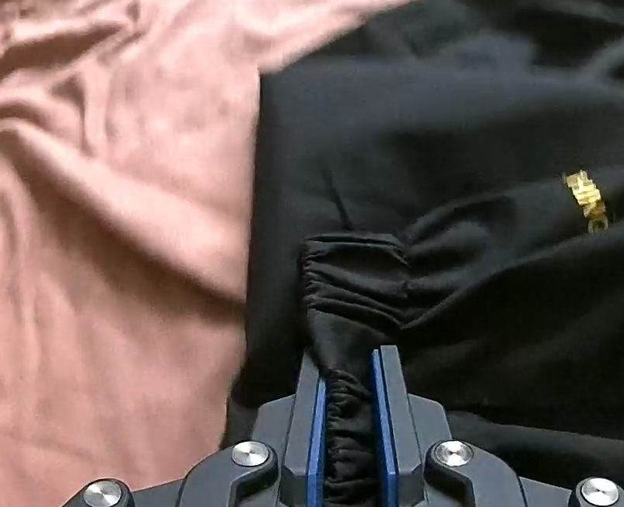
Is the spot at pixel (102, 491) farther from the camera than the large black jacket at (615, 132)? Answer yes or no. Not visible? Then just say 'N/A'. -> No
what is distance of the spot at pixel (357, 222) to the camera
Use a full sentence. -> The distance from the camera to the spot at pixel (357, 222) is 154 millimetres.
